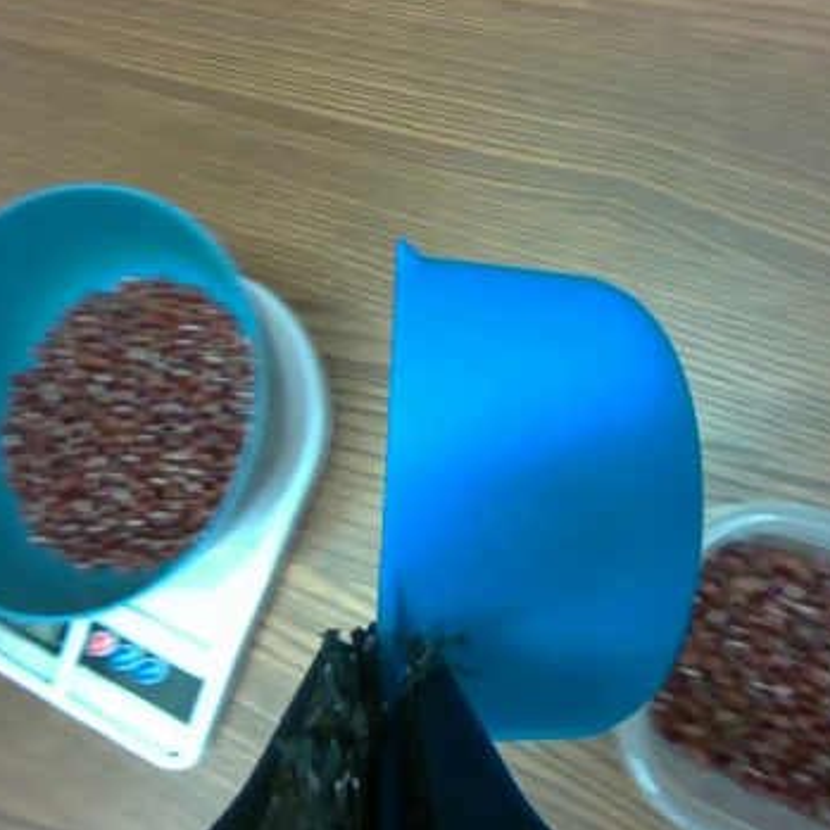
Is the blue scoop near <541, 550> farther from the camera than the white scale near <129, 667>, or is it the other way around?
the white scale
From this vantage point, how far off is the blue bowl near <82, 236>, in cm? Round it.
33cm
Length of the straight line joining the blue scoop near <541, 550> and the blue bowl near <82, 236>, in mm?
292mm
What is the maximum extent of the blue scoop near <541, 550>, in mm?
71mm
